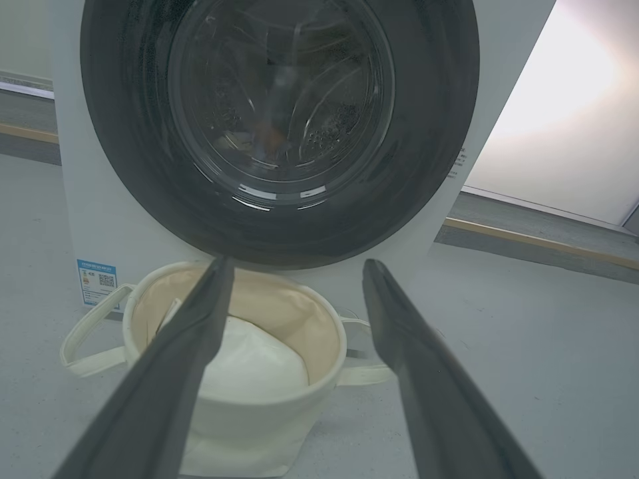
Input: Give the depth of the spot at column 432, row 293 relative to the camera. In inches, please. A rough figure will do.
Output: About 40 inches.
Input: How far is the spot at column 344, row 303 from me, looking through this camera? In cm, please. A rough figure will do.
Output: About 65 centimetres.
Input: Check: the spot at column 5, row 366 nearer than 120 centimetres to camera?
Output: Yes.
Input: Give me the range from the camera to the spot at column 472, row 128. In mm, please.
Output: About 466 millimetres.
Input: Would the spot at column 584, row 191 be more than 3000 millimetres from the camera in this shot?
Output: No.
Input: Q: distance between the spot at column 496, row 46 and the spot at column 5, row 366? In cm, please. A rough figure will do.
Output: About 90 centimetres.
